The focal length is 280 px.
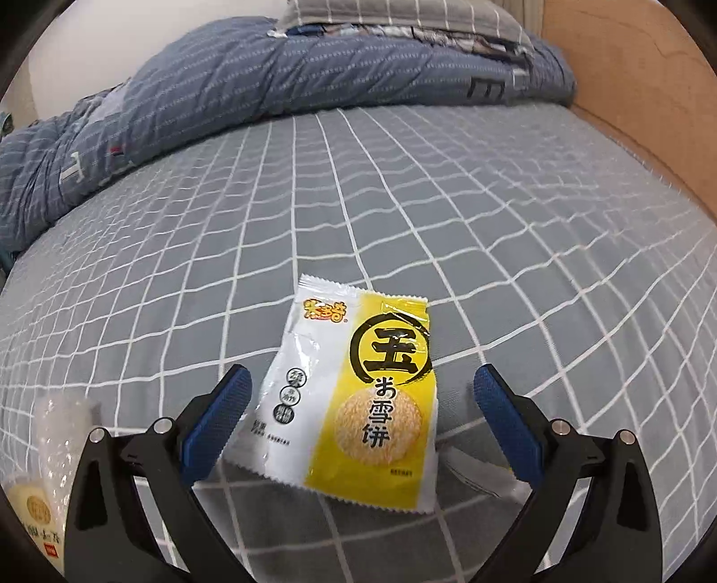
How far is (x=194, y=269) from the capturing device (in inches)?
8.22

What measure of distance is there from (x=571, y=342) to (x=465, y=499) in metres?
0.114

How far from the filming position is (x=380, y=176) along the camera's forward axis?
11.32 inches

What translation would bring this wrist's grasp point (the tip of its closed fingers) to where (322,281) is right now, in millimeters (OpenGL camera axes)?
(-25, 43, -28)

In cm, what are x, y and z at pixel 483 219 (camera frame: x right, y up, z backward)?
(10.5, 6.4, -22.1)

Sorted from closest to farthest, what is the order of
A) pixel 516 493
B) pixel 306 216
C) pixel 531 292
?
pixel 516 493
pixel 531 292
pixel 306 216

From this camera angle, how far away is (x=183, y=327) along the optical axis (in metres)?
0.168

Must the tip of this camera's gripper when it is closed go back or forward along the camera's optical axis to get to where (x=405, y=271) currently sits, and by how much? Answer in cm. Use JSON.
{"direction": "forward", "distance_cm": 6.0}

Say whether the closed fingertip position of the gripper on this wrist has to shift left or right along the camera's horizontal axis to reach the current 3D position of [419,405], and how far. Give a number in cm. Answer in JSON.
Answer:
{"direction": "right", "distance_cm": 2.4}

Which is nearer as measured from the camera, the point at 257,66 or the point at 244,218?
the point at 244,218

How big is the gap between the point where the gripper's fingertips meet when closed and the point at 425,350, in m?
0.031

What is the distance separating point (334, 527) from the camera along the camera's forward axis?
0.301 ft

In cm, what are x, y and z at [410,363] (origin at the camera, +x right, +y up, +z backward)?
(2.2, -3.4, -13.1)

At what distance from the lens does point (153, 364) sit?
148mm

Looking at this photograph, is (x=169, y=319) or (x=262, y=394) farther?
(x=169, y=319)

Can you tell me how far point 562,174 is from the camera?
0.966ft

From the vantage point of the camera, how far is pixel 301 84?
429 millimetres

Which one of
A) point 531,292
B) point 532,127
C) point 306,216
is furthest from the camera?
point 532,127

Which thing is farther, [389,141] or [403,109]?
[403,109]

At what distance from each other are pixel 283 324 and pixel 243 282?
0.055 metres

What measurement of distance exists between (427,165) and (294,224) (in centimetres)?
17.7

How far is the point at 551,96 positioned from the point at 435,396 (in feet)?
3.166

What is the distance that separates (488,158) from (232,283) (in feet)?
1.128

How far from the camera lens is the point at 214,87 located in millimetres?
379

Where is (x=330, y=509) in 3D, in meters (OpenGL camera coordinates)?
(-0.016, -0.100, -0.098)

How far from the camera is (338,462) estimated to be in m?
0.102

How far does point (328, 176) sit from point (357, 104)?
0.340m
